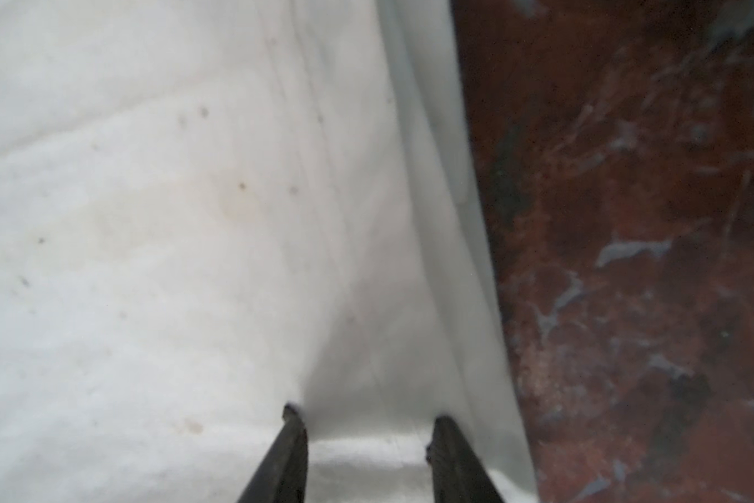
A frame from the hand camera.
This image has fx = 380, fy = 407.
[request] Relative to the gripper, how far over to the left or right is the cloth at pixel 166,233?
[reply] I'd say 1.7 inches left.
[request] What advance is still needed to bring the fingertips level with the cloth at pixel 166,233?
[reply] About 0.5 inches.
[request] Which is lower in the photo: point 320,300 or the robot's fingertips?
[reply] The robot's fingertips are lower in the photo.
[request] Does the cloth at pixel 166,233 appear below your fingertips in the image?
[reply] No.
